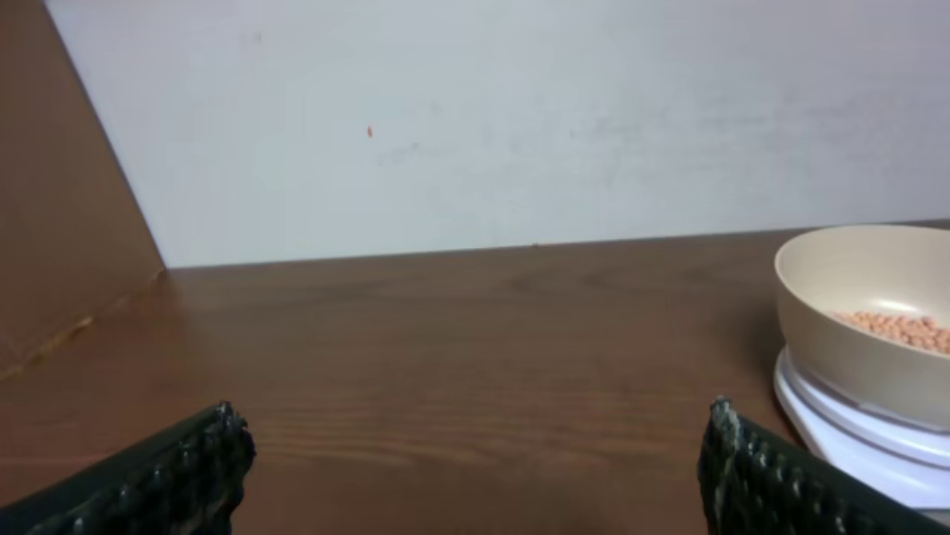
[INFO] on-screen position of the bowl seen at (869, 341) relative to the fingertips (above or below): Above
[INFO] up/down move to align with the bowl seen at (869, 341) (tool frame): Down: 72 mm
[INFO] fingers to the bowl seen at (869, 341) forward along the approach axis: 138 mm
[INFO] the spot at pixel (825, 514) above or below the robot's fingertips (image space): Below
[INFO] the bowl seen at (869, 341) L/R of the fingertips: Right
